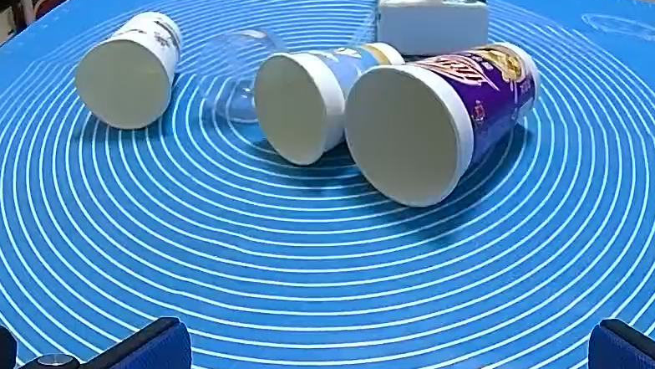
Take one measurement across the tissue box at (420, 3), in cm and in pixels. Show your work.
Physical span ≈ 8.8 cm
Opposite edges: (378, 3), (486, 3)
Apparent span = 486 − 378 = 108 px
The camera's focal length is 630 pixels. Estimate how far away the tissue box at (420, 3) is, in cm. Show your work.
Distance = focal length × physical span / apparent span = 630 × 8.8 / 108 = 51.3 cm
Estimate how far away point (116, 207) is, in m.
0.35
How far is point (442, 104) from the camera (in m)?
0.32
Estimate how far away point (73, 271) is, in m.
0.31
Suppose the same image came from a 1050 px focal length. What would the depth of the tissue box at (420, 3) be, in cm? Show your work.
Distance = focal length × physical span / apparent span = 1050 × 8.8 / 108 = 85.6 cm
